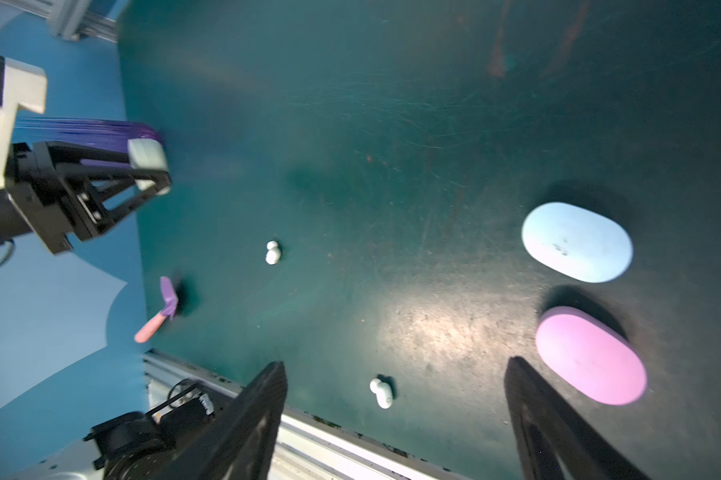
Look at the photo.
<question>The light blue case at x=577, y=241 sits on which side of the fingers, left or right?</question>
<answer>right</answer>
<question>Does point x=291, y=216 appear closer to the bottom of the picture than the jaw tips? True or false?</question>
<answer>false</answer>
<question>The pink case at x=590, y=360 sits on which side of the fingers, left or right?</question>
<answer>right</answer>
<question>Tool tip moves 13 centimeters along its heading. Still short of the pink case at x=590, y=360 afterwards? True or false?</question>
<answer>false</answer>
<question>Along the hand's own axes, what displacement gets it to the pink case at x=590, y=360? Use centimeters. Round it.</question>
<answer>right by 12 centimeters, down by 6 centimeters, forward by 5 centimeters</answer>
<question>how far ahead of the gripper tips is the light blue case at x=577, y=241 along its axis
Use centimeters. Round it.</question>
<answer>8 centimeters</answer>
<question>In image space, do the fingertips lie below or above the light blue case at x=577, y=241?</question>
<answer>below</answer>
